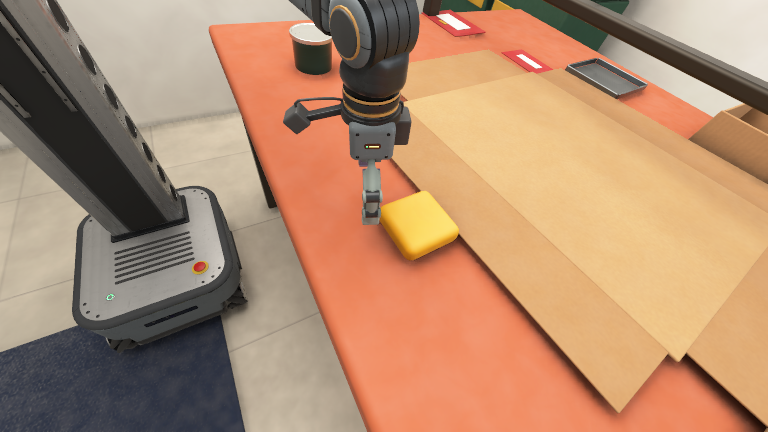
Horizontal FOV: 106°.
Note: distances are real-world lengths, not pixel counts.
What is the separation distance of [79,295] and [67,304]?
1.115 ft

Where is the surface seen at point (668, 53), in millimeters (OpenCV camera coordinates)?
(544, -311, 561)

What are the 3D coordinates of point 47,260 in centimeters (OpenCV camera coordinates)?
(-128.6, 17.0, 112.1)

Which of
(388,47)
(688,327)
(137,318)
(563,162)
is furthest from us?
(137,318)

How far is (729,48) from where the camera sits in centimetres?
123.2

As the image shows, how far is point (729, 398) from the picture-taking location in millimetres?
385

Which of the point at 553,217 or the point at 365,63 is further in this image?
the point at 553,217

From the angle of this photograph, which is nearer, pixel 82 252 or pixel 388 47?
pixel 388 47

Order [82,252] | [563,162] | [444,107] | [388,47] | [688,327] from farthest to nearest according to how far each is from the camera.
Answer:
1. [82,252]
2. [444,107]
3. [563,162]
4. [688,327]
5. [388,47]

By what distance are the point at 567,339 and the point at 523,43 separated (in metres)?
1.068

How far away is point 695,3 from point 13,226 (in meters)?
3.012

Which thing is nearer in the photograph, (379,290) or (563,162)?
(379,290)

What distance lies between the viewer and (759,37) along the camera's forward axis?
1158 millimetres

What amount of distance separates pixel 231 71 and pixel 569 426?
2.970 ft

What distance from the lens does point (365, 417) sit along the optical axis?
0.331 meters

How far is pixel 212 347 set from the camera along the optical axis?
1.005 m

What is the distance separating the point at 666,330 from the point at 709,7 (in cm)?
166.4

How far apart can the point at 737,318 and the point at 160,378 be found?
1.382 metres

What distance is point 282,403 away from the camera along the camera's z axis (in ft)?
3.097

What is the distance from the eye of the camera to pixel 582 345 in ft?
1.257

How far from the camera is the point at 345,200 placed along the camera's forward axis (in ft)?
1.657

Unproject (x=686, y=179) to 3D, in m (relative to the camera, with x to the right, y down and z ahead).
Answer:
(0.663, -0.080, 0.643)

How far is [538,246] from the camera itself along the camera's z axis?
47.8 cm
